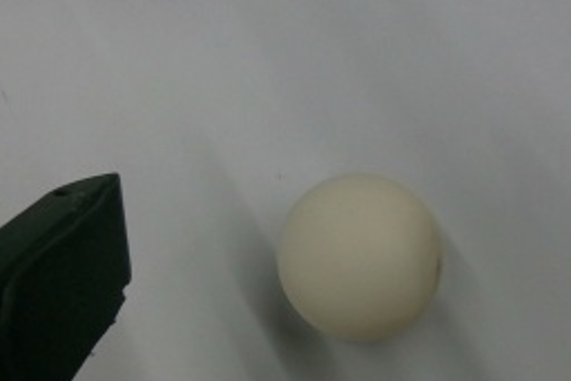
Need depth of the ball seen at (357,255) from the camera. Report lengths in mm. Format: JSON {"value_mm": 105}
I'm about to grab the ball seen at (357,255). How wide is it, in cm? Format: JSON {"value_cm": 3.8}
